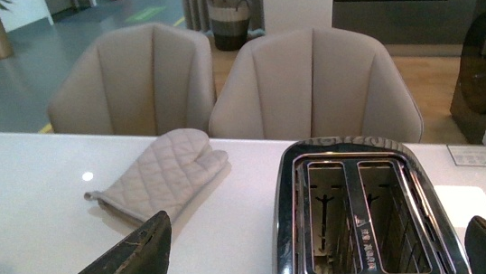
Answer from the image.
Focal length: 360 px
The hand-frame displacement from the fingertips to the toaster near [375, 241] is 6.3 cm right, 14.5 cm down and 14.0 cm forward.
